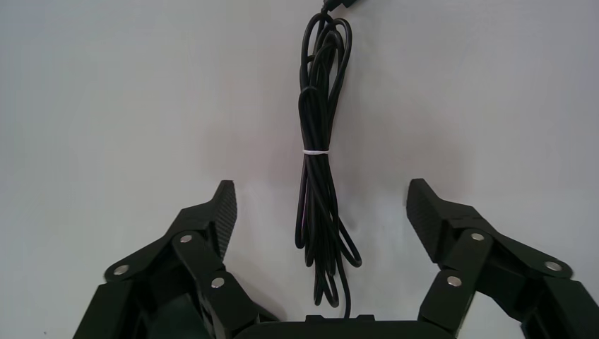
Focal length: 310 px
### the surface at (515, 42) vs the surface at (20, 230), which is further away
The surface at (20, 230).

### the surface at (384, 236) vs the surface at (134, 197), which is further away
The surface at (134, 197).

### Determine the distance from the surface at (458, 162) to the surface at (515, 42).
6.2 cm.

